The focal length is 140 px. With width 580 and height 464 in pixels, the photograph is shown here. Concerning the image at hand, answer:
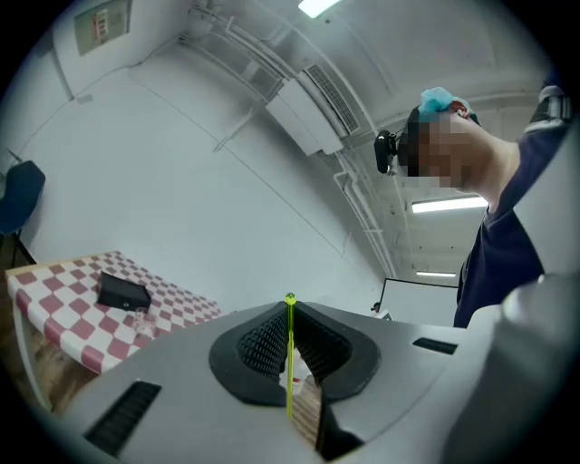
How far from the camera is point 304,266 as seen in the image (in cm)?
191.5

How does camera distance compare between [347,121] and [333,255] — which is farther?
[333,255]

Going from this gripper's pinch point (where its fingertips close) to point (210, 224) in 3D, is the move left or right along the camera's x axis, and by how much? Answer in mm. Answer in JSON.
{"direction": "left", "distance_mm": 741}

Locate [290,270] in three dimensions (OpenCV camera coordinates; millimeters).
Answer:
(22, 491, 1753)

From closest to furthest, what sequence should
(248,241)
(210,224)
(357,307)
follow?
1. (210,224)
2. (248,241)
3. (357,307)

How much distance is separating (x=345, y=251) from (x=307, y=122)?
7.546ft

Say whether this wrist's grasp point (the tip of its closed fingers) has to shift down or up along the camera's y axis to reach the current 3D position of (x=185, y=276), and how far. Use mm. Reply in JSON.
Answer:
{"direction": "down", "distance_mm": 336}

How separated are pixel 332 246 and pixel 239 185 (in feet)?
5.825

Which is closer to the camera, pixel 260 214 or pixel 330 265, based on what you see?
pixel 260 214

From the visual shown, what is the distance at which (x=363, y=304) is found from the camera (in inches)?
129.58

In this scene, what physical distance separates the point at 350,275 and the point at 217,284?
258.6cm

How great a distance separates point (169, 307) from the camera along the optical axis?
1.948ft

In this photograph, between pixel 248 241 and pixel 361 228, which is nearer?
pixel 248 241

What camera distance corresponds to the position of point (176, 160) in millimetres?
972

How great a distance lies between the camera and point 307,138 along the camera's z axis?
5.057 ft

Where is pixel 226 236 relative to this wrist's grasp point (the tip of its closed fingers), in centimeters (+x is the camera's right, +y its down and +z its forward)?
(-62.1, -1.5, 116.5)

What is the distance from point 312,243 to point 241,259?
1.074 m

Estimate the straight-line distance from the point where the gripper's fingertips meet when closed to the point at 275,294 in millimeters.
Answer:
1652

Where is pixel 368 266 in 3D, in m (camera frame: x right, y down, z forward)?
(2.190, 0.933, 3.409)

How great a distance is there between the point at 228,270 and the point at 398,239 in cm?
450.9

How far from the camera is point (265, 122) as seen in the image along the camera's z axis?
5.172 ft

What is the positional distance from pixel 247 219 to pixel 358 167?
5.849 feet

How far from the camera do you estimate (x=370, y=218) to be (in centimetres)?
218.9

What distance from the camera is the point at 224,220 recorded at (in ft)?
4.163

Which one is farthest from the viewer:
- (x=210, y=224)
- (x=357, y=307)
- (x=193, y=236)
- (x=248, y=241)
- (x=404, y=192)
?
(x=357, y=307)

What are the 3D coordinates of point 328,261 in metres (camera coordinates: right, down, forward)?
(0.679, 0.486, 2.264)

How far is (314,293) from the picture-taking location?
2.033 m
